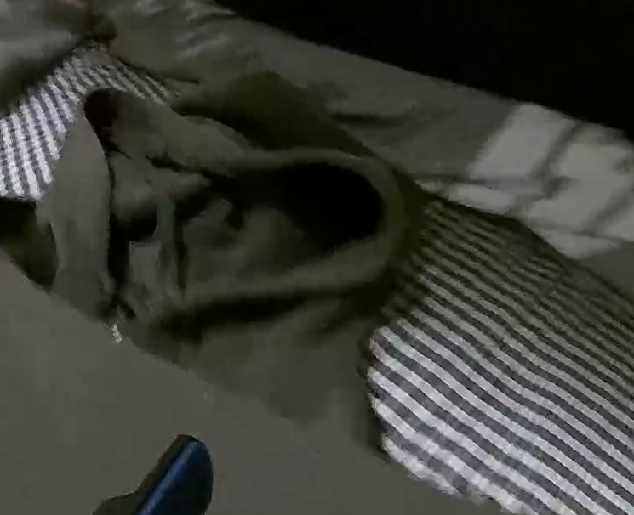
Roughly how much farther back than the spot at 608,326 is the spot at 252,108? Roughly 8.0 centimetres
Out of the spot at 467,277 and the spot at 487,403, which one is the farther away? The spot at 467,277
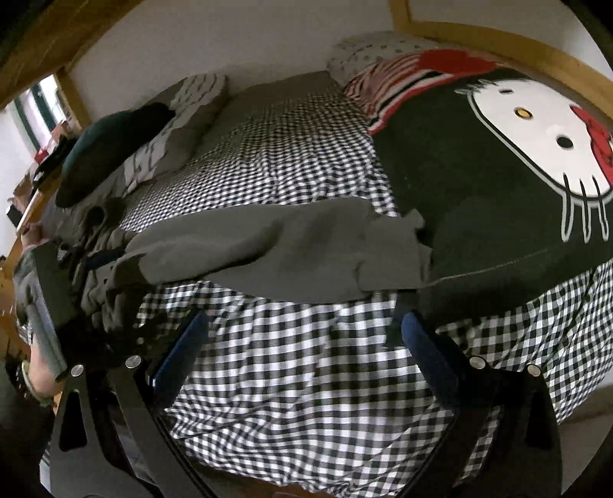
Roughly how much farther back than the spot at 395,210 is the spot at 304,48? Roughly 59.1 centimetres
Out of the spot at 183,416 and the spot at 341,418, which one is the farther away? The spot at 183,416
